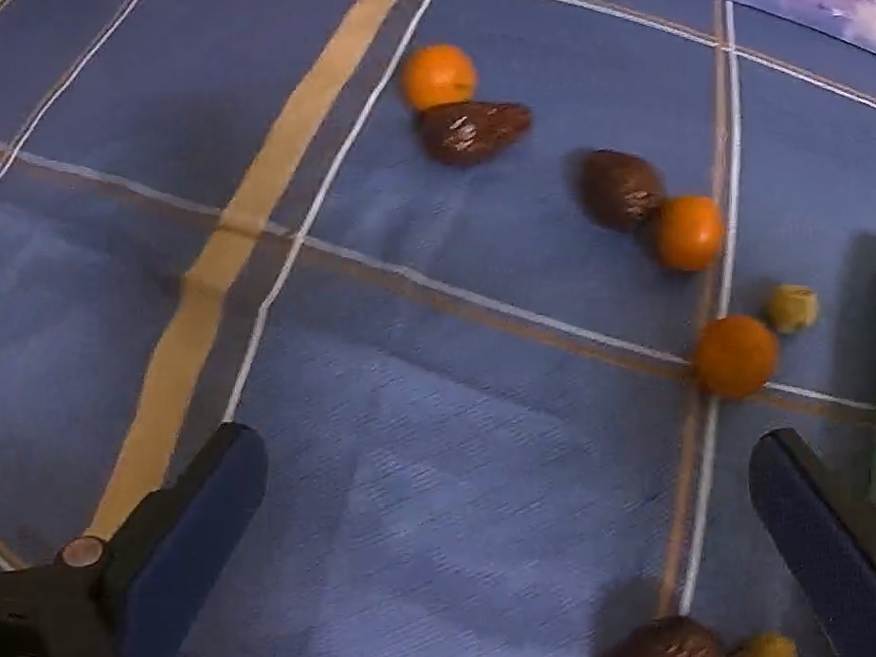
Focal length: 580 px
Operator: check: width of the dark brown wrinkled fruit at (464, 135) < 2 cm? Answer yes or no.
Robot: No.
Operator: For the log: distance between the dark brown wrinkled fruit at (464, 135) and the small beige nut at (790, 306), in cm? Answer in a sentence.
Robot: The dark brown wrinkled fruit at (464, 135) and the small beige nut at (790, 306) are 17.3 cm apart.
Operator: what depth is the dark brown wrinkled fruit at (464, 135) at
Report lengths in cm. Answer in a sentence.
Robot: Seen from the camera, the dark brown wrinkled fruit at (464, 135) lies at a depth of 27.2 cm.
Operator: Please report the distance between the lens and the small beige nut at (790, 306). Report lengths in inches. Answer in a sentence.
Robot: The small beige nut at (790, 306) is at a depth of 9.6 in.
